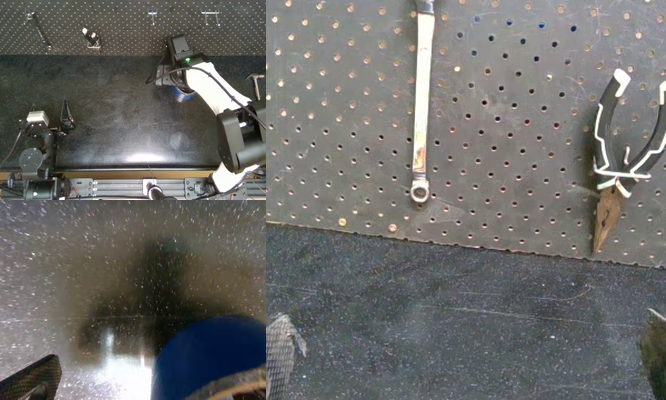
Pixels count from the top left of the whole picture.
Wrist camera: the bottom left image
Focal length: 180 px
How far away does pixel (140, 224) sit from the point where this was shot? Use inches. 3.9 in
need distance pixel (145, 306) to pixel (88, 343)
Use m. 0.044 m
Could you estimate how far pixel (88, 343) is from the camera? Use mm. 118 mm
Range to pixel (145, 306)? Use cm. 10.8 cm
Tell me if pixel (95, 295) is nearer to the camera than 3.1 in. No
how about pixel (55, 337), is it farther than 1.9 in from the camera Yes
